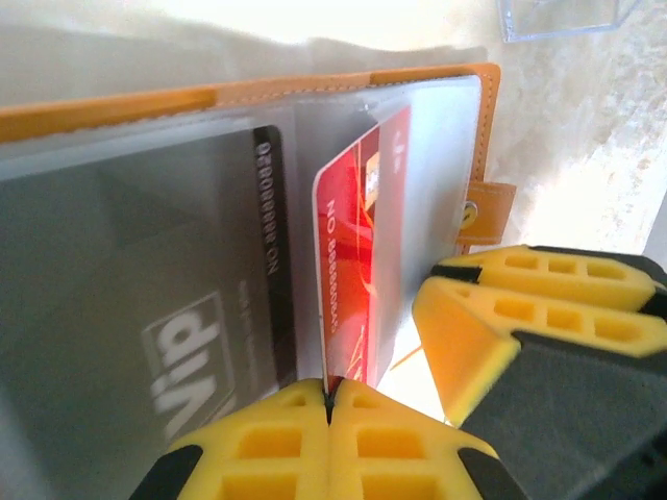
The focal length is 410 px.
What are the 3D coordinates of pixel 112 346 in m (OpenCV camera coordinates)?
(-0.039, 0.017, 0.073)

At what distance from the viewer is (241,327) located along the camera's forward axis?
0.093 metres

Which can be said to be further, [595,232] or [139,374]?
[595,232]

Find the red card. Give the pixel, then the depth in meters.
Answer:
(360, 260), 0.094 meters

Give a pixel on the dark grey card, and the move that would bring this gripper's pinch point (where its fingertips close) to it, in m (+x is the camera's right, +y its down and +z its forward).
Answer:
(273, 260), offset (-0.013, -0.033, 0.001)

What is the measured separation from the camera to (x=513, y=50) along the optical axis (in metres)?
0.143

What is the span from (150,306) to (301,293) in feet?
0.125

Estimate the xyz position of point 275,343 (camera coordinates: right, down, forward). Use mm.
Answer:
(-13, 22, 102)

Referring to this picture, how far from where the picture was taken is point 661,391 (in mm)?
84

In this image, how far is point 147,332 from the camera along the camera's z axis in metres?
0.077

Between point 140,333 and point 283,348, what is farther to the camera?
point 283,348

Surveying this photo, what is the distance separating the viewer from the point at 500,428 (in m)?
0.107

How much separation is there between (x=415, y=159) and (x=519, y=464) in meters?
0.086

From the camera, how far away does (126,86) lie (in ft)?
0.220

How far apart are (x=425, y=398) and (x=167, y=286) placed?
15.0 cm

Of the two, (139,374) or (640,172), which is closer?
(139,374)

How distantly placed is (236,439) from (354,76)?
0.268 ft

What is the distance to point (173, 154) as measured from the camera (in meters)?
0.071

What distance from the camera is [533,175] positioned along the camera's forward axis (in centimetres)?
19.1
